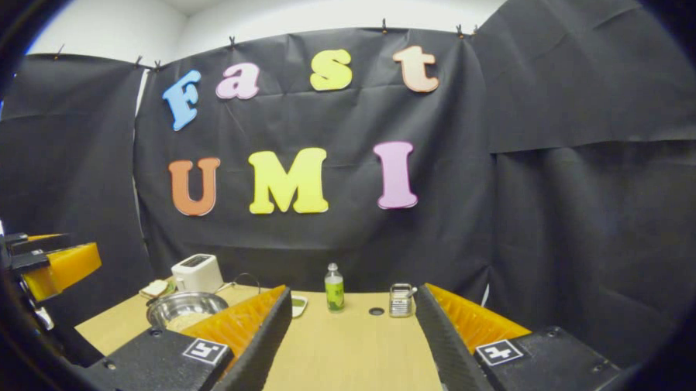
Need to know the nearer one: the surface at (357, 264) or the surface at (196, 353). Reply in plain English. I'd say the surface at (196, 353).
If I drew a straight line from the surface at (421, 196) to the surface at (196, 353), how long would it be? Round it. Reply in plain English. I get 40 in.
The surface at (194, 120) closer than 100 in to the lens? Yes
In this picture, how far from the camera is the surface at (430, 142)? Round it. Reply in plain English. It's 38 in away.
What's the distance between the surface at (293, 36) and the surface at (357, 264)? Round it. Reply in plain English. My estimate is 53 in.
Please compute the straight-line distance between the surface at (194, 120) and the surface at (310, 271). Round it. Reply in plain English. Just about 41 in.
